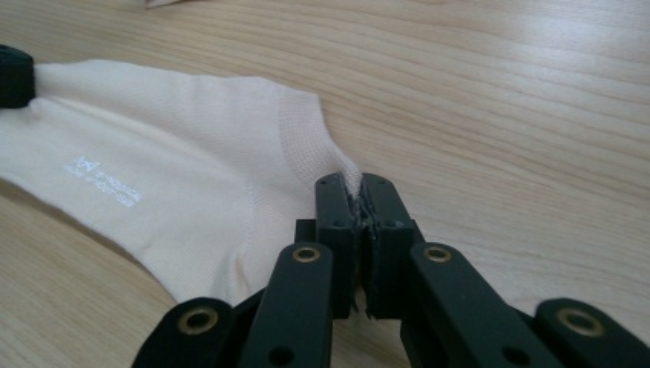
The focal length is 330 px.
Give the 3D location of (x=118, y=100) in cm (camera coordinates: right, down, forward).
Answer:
(-9.2, -3.8, 14.9)

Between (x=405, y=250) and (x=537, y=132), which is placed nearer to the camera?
(x=405, y=250)

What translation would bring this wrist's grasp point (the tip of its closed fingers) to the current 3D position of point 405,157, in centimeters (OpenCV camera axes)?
(2.1, -1.9, 1.2)

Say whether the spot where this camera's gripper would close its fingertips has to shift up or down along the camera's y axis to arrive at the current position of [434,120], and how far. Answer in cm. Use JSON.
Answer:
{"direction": "up", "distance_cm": 3.3}

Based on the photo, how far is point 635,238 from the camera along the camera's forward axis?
0.098 meters

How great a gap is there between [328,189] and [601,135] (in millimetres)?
100

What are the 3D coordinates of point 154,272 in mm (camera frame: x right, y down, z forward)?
(-52, 27, 103)

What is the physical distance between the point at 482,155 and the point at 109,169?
0.141m

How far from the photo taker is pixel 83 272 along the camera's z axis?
0.403 ft

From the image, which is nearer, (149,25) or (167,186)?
(167,186)

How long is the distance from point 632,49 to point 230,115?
6.27 inches

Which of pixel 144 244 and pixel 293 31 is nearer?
pixel 144 244

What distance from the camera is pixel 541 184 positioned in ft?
0.363

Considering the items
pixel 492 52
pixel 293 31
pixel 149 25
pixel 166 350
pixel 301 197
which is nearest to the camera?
pixel 166 350

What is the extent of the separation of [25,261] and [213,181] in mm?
87

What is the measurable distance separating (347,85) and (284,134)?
0.155ft

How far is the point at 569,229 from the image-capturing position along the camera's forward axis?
102 millimetres

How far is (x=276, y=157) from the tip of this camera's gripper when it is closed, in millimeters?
30

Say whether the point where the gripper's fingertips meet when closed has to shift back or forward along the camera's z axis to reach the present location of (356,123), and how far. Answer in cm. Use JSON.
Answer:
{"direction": "forward", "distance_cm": 2.3}

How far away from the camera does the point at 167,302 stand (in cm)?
10.0

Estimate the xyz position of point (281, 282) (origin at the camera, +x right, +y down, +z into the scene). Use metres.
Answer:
(-0.008, 0.018, 0.062)

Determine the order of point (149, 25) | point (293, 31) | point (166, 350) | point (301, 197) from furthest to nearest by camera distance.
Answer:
1. point (149, 25)
2. point (293, 31)
3. point (301, 197)
4. point (166, 350)

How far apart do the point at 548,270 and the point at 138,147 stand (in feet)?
0.493

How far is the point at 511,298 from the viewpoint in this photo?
0.096m

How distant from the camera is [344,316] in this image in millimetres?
86

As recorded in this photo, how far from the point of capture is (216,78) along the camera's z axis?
14.9 cm

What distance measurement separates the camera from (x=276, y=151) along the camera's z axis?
4.36 inches
